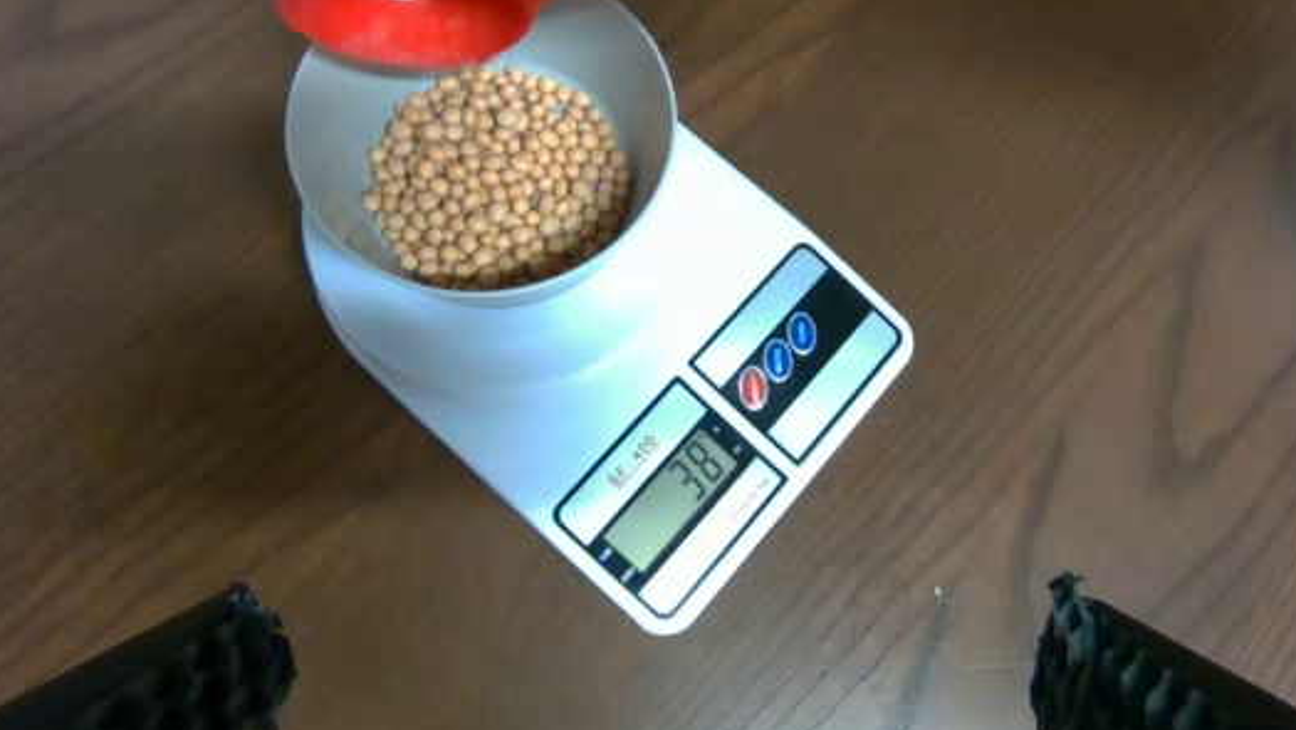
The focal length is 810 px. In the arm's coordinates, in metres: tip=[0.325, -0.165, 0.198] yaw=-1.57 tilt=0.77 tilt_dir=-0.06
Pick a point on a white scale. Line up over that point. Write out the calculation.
White scale: at (607, 397)
Spot straight below the gripper: (622, 624)
Error right in the picture ≈ -0.008 m
Error up in the picture ≈ 0.078 m
Picture right, in the arm's axes = (cos(yaw), sin(yaw)) = (cos(-1.57), sin(-1.57)) = (0.001, -1.000)
Picture up, in the arm's axes = (-sin(yaw), cos(yaw)) = (1.000, 0.001)
Move = error right × picture right + error up × picture up = -0.008 × (0.001, -1.000) + 0.078 × (1.000, 0.001) = (0.078, 0.008) m
Goal = tip + move = (0.325, -0.165) + (0.078, 0.008) = (0.403, -0.157) m
Distance to move = √(0.078² + 0.008²) = 0.078 m
Lined up already (within 0.02 m)? 0.078 ≥ 0.02, so no
